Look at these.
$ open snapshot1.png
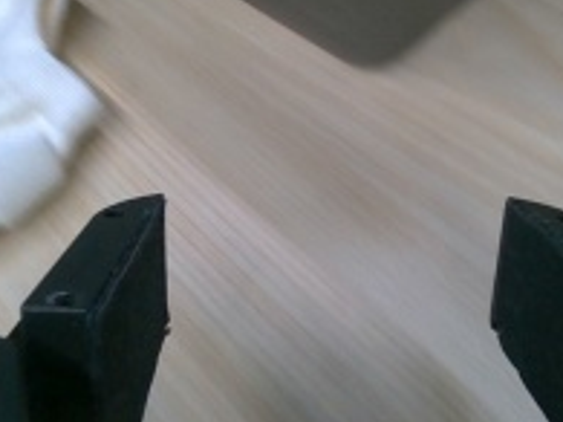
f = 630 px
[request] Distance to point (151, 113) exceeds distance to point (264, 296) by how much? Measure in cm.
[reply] 2.6 cm
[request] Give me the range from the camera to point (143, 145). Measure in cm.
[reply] 15.9 cm
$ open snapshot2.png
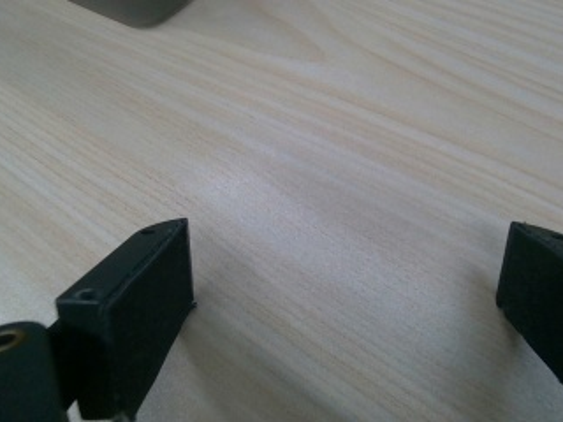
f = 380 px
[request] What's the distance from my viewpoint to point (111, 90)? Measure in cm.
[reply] 14.3 cm
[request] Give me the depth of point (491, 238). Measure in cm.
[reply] 10.8 cm
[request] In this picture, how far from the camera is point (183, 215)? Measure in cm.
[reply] 11.7 cm
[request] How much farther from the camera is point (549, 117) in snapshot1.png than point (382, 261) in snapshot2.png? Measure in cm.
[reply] 5.0 cm
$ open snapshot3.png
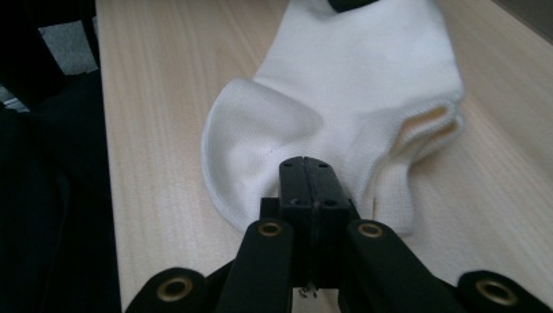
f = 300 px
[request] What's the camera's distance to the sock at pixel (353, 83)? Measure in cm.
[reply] 12.5 cm
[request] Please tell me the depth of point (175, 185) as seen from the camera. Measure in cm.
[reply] 13.0 cm
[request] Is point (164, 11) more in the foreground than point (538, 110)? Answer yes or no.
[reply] no
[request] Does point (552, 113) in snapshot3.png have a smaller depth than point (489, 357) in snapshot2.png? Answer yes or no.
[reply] no
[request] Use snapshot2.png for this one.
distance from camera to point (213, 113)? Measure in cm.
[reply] 13.5 cm
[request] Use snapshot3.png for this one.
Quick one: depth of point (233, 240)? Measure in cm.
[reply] 11.2 cm
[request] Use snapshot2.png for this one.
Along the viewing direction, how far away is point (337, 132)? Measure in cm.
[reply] 12.9 cm
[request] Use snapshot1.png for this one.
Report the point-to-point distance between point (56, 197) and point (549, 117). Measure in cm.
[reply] 12.4 cm
